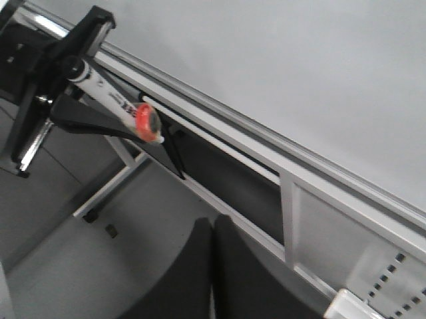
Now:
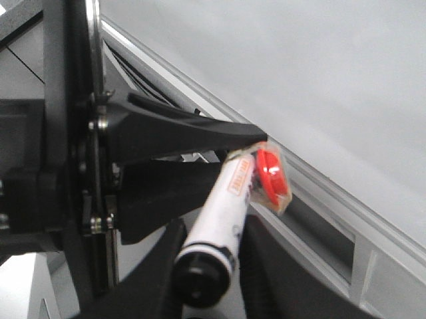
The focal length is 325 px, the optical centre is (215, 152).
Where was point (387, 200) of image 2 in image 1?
[293, 122]
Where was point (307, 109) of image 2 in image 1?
[232, 55]
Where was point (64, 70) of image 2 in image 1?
out of view
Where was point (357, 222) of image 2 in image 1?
[278, 160]
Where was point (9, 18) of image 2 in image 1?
out of view
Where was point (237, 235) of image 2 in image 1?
moved
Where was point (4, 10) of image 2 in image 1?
out of view
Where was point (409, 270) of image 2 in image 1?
[317, 188]
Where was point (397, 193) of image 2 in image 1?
[298, 111]
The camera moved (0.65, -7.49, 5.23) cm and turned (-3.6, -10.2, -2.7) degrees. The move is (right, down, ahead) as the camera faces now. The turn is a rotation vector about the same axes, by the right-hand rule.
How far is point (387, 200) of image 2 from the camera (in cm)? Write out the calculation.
Same point in image 1: (293, 122)
Lens distortion: small
Corrected for the turn = (293, 122) rotated by (3.6, 10.2, 2.7) degrees = (360, 104)
Shift in y = 104 − 200 = -96 px
Pixels from centre = 104 − 152 = -48 px
Depth = (focal length × move down − pixels from centre × move ahead) ÷ shift = (325 × (-7.49) − (-48) × 5.23) ÷ (-96) = (-2434.25 − (-251.04)) ÷ (-96) = -2183.21 ÷ (-96) = 22.7 cm
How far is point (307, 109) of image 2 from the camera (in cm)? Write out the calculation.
Same point in image 1: (232, 55)
Lens distortion: small
Corrected for the turn = (232, 55) rotated by (3.6, 10.2, 2.7) degrees = (298, 32)
Shift in y = 32 − 109 = -77 px
Pixels from centre = 32 − 152 = -120 px
Depth = (focal length × move down − pixels from centre × move ahead) ÷ shift = (325 × (-7.49) − (-120) × 5.23) ÷ (-77) = (-2434.25 − (-627.6)) ÷ (-77) = -1806.65 ÷ (-77) = 23.5 cm
